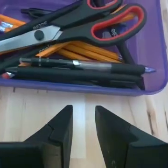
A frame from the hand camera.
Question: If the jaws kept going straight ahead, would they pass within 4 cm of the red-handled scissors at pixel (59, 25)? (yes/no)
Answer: No

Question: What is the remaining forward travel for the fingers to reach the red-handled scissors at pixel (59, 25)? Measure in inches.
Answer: 3.0 in along the approach axis.

